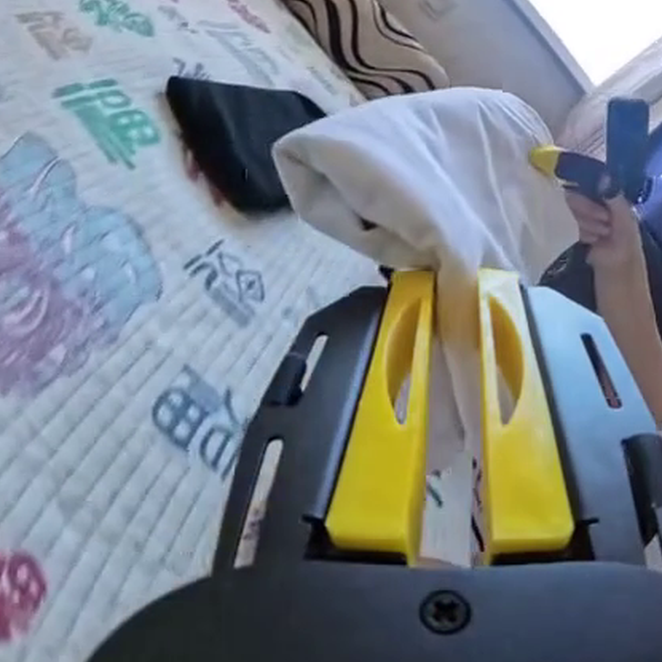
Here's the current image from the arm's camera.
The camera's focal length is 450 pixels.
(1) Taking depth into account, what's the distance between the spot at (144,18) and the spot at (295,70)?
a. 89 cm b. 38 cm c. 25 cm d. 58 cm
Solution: b
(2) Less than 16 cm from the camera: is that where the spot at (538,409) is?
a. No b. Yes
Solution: b
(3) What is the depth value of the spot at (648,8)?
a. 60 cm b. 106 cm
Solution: b
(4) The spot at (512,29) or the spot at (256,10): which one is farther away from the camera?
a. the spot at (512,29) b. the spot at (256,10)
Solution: a
